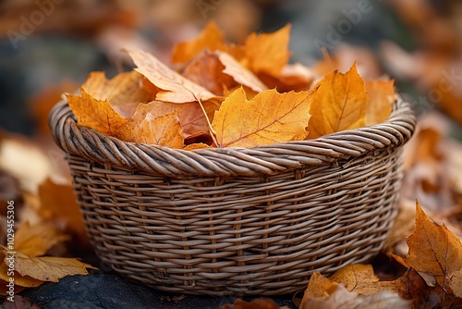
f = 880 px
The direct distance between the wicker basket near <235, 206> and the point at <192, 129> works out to 10 cm.
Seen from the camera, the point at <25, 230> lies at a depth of 89 cm.
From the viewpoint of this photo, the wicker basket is 75 cm away.
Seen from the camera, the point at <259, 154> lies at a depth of 73 cm.
